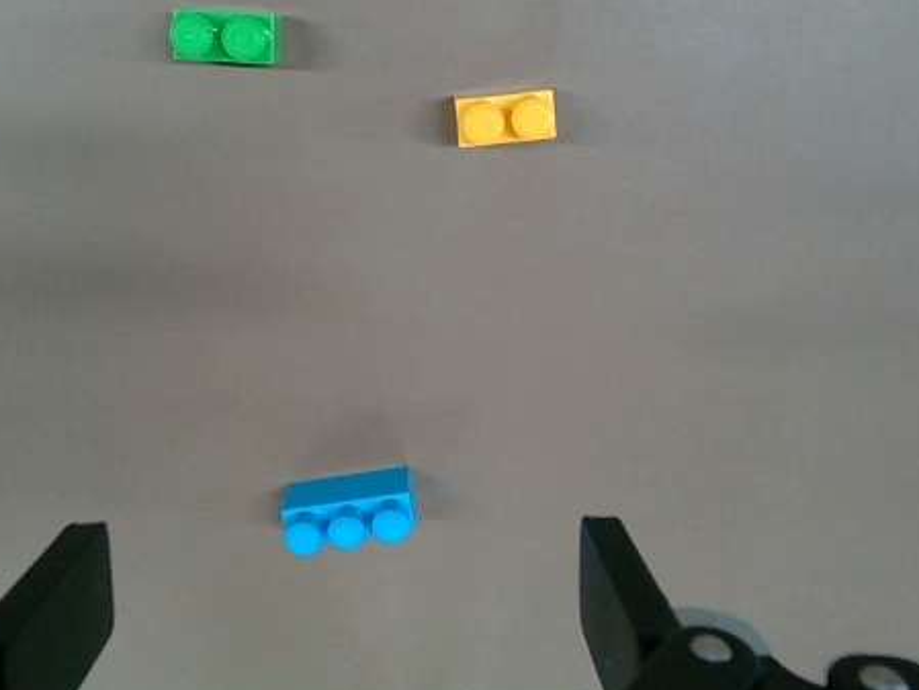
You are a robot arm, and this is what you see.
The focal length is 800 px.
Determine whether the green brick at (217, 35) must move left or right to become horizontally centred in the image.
Right

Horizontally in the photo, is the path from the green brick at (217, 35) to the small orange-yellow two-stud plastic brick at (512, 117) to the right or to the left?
Right

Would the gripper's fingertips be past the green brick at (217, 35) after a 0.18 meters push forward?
No

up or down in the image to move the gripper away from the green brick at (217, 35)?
Down

